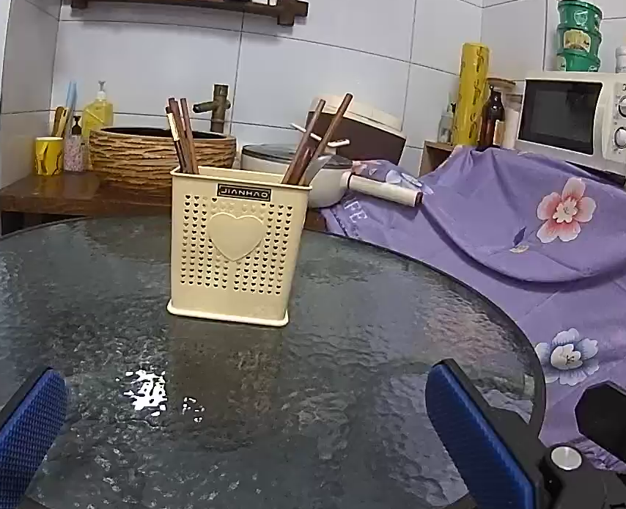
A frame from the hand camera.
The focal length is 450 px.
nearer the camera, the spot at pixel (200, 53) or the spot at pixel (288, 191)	The spot at pixel (288, 191).
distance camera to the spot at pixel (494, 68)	56.4 inches.
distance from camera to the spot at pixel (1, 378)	11.7 inches.
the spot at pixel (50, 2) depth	39.2 inches.
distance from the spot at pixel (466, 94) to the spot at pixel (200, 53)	34.4 inches.
